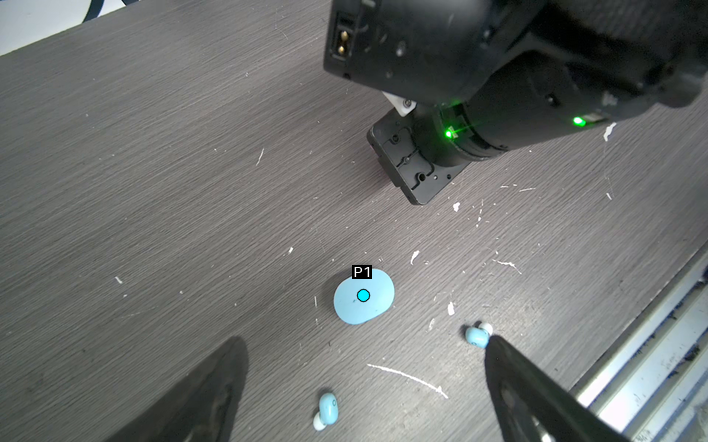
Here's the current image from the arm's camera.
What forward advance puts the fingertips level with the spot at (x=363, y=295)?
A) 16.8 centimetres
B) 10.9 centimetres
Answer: B
